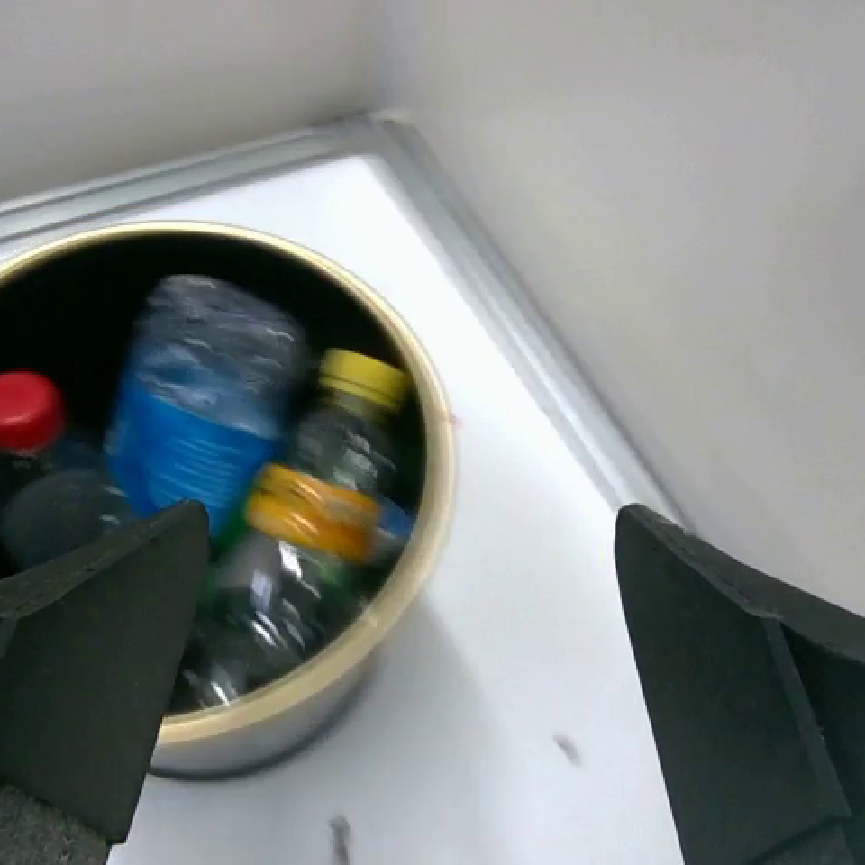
To be level with the blue-label bottle @ (x=195, y=415), the gripper must still advance 11 cm.
To be level with the yellow-cap bottle @ (x=327, y=483), the gripper must still advance 10 cm.
Measured sideways from the fingers, the position of the yellow-cap bottle @ (x=327, y=483) is 4 cm left.
The left/right displacement of the blue-label bottle @ (x=195, y=415) relative to the tool tip is 9 cm left.
